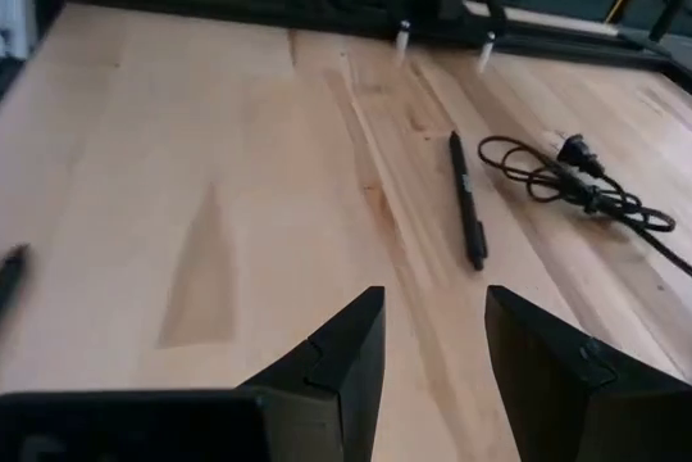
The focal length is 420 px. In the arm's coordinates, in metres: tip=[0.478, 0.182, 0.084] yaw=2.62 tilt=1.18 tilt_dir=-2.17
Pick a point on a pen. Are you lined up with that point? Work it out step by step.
Pen: pixel (465, 199)
Going straight down, the gripper lands at: (387, 434)
Offset right in the image ≈ 0.048 m
Offset up in the image ≈ 0.153 m
Image right, in the arm's axes = (cos(yaw), sin(yaw)) = (cos(2.62), sin(2.62)) = (-0.867, 0.498)
Image up, in the arm's axes = (-sin(yaw), cos(yaw)) = (-0.498, -0.867)
Move = offset right × image right + offset up × image up = 0.048 × (-0.867, 0.498) + 0.153 × (-0.498, -0.867) = (-0.118, -0.109) m
Target = tip + move = (0.478, 0.182) + (-0.118, -0.109) = (0.360, 0.073) m
Distance to move = √((-0.118)² + (-0.109)²) = 0.161 m
Lined up (within 0.02 m)? 0.161 ≥ 0.02, so no
